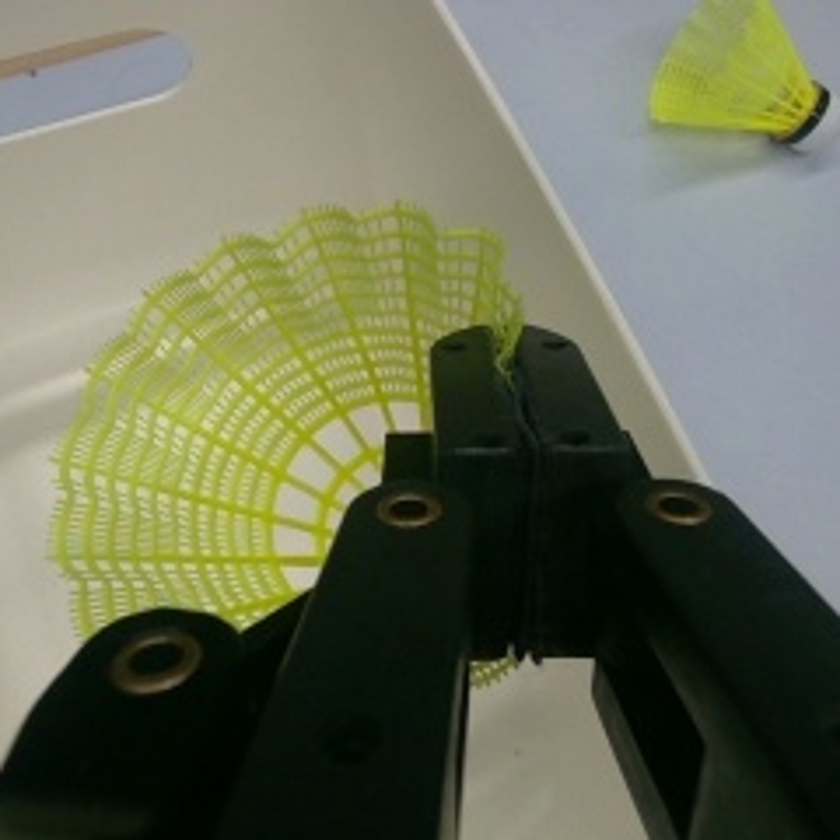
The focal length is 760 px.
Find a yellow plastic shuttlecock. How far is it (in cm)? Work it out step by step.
Location: (736, 85)
Edges: (670, 52), (821, 84)
Span in the image = sqrt((821 - 670)^2 + (84 - 52)^2) = 154 px
Real span ≈ 6.6 cm
Depth = focal length * real span / span in the image = 760 * 6.6 / 154 = 32.6 cm
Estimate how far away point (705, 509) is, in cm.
7.8
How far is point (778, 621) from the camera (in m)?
0.062
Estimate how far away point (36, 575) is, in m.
0.250
